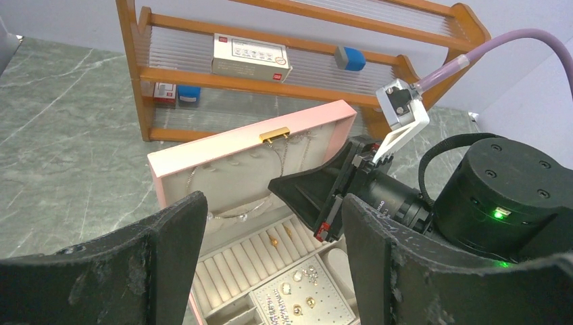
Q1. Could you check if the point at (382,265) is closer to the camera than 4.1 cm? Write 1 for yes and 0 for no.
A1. 0

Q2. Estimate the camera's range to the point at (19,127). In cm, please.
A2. 46.8

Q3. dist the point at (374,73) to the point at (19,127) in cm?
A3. 62.6

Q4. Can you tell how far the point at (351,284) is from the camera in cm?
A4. 39.9

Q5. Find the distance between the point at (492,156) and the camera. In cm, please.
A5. 18.1

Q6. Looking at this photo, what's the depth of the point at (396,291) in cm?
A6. 7.7

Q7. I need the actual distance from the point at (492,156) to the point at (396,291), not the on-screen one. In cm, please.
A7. 14.9

